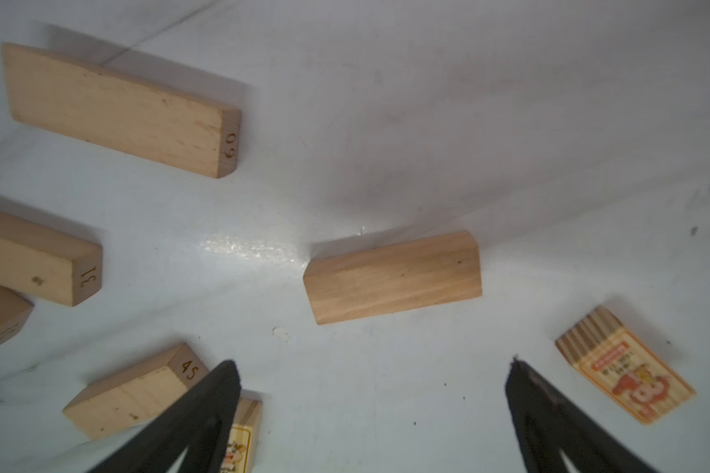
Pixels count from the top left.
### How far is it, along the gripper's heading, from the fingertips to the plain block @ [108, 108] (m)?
Around 0.044 m

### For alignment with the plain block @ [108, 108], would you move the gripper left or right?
Left

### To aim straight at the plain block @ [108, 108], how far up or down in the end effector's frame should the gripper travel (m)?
0.077 m up

